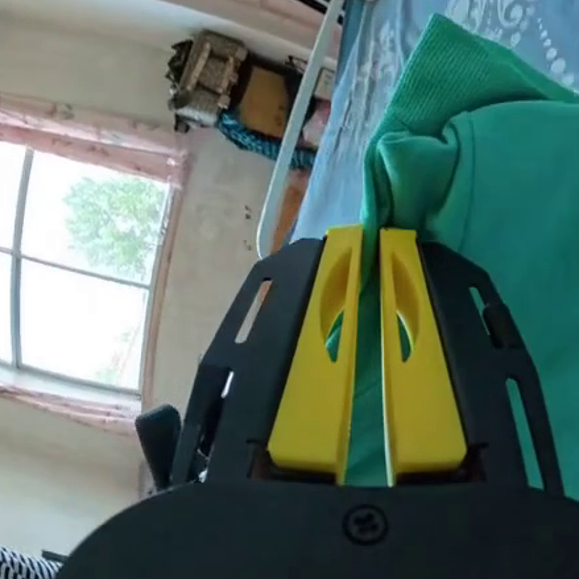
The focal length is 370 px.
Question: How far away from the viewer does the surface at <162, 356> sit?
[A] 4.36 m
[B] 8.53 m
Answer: [A]

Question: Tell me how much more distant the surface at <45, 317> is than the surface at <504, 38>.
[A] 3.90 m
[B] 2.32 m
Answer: [A]

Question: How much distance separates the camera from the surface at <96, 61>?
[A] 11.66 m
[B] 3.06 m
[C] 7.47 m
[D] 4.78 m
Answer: [B]

